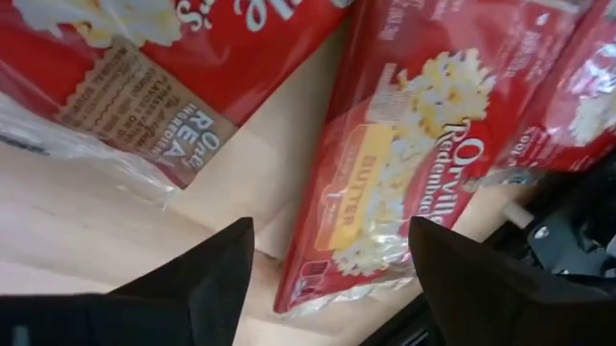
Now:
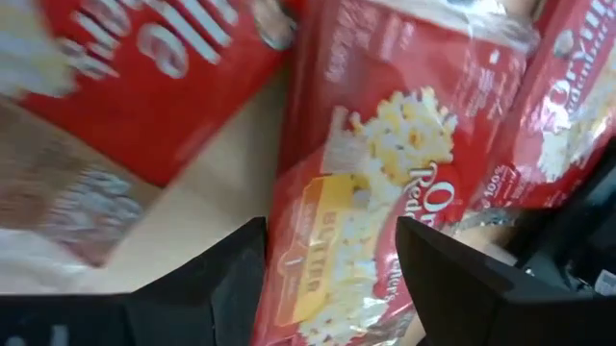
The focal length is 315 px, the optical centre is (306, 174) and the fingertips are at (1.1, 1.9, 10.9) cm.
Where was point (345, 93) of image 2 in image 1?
[395, 51]
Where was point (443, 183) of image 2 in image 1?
[474, 139]
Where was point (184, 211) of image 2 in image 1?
[247, 150]
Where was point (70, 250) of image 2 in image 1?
[165, 172]
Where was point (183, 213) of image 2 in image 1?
[246, 150]
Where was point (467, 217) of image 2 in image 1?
[491, 174]
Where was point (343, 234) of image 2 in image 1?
[378, 177]
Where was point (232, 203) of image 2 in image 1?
[282, 145]
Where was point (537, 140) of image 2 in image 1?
[573, 104]
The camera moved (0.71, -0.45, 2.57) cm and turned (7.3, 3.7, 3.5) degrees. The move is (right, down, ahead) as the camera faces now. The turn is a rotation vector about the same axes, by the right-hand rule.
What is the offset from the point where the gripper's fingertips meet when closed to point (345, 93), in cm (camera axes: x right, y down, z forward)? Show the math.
Match in image 1: (395, 51)
Lens distortion: small, but the parallax is too slight for a reliable depth
Depth: about 8.9 cm
Right of the camera = (x - centre x) * depth / focal length = (345 - 306) * 8.9 / 315 = 1.1 cm
Down from the camera = (y - centre y) * depth / focal length = (93 - 174) * 8.9 / 315 = -2.3 cm
Offset = (right, down, depth) - fingertips = (1.1, -2.3, 8.9) - (1.1, 1.9, 10.9) = (0.0, -4.2, -2.0) cm
If I closed now, would that point be between the fingertips? no
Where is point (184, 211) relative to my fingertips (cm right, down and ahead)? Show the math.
Match in image 1: (247, 150)
Lens distortion: small
Without the rotation = (247, 150) rotated by (-7.3, -3.7, -3.5) degrees = (226, 194)
Disparity in x = 226 - 184 = 42 px
Pixels from centre = 226 - 306 = -80 px
Depth = (focal length * move right - pixels from centre * move ahead) / disparity = (315 * 0.71 - (-80) * 2.57) / 42 = (223.65 - (-205.6)) / 42 = 429.25 / 42 = 10.2 cm
Right of the camera = (x - centre x) * depth / focal length = (184 - 306) * 10.2 / 315 = -4.0 cm
Down from the camera = (y - centre y) * depth / focal length = (211 - 174) * 10.2 / 315 = 1.2 cm
Offset = (right, down, depth) - fingertips = (-4.0, 1.2, 10.2) - (1.1, 1.9, 10.9) = (-5.1, -0.7, -0.7) cm
If I closed now, would that point be between the fingertips? no
